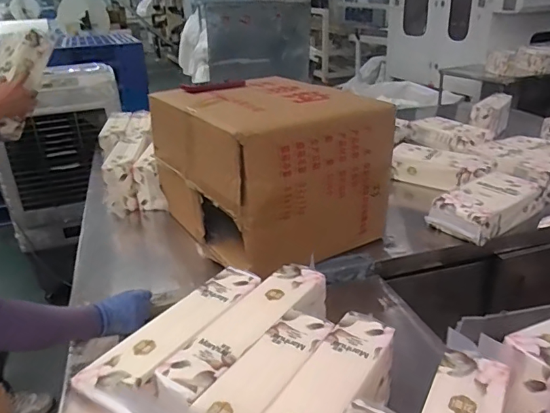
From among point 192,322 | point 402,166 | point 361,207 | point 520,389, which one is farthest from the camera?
point 402,166

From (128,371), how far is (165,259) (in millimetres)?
781

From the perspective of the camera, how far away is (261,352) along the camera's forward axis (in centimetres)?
66.8

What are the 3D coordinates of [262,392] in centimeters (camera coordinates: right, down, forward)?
(-1.6, 24.8, 60.2)

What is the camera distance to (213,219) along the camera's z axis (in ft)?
3.907

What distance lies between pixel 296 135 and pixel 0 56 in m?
1.025

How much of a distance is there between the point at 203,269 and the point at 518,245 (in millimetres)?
855

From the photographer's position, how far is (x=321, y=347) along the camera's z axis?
67.2 cm

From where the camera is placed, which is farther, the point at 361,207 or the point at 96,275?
the point at 96,275

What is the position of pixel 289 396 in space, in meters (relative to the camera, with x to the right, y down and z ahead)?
(0.019, 0.251, 0.595)

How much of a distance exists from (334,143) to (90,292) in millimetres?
922

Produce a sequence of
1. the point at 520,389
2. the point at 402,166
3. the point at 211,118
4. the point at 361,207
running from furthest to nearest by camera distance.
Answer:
the point at 402,166 > the point at 361,207 > the point at 211,118 > the point at 520,389

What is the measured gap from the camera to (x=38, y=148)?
78.84 inches

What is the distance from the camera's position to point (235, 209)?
3.042 ft

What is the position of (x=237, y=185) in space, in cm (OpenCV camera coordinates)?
(-7.6, -4.1, 90.7)

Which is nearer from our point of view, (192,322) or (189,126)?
(192,322)

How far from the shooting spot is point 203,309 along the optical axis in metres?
0.758

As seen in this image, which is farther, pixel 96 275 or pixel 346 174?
pixel 96 275

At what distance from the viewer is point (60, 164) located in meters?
2.055

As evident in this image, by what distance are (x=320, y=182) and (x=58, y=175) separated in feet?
5.032

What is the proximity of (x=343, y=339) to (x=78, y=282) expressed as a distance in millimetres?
1013

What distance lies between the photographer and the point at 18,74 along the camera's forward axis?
4.213 ft

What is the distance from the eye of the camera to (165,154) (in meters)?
1.257
